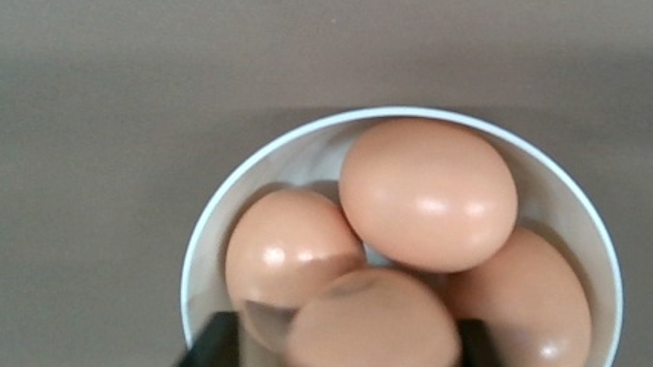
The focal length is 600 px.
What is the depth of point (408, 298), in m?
0.14
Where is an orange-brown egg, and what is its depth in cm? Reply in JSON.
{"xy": [525, 292], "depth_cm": 14.9}
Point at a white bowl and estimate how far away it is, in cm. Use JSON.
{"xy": [305, 155], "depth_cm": 17.5}
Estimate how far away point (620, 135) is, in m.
0.19
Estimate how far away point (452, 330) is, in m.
0.14
